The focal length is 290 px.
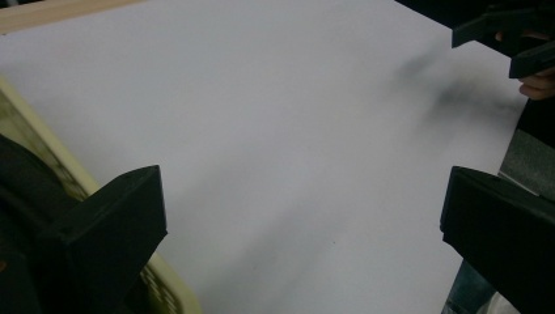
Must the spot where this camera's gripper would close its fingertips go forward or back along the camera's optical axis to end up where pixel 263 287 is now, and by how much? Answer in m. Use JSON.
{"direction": "forward", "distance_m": 0.098}

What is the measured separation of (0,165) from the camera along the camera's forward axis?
5.28 inches

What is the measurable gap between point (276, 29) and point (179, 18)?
0.14 meters

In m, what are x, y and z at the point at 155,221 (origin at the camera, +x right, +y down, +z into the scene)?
(-0.036, 0.019, 0.083)

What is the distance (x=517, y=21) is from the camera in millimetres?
322

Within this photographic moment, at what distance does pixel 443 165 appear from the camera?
1.067ft

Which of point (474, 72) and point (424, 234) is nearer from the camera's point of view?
point (424, 234)

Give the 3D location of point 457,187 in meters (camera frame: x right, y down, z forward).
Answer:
(0.052, 0.009, 0.082)

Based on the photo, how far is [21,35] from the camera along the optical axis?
1.080 feet

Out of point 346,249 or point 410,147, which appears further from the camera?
point 410,147

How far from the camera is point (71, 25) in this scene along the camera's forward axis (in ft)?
1.17

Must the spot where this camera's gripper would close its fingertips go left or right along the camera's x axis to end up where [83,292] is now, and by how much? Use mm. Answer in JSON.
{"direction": "left", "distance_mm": 48}

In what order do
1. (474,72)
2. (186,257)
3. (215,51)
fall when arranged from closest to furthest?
1. (186,257)
2. (215,51)
3. (474,72)

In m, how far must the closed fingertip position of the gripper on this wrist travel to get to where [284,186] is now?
0.16

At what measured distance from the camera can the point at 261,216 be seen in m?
0.25

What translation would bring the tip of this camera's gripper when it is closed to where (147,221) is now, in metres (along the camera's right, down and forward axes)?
(-0.046, 0.011, -0.035)

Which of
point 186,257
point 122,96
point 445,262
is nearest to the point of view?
point 186,257

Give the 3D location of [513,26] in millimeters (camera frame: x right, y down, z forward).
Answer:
(274, -151, 327)

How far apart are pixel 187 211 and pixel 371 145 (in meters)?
0.21

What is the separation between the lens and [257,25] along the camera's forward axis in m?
0.43

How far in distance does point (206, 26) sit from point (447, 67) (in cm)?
38.4

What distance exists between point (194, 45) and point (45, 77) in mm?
169

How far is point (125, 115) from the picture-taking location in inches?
11.25

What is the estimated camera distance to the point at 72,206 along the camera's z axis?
137mm

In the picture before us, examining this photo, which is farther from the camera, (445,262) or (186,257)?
(445,262)

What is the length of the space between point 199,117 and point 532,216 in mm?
283

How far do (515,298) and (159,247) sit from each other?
0.21 metres
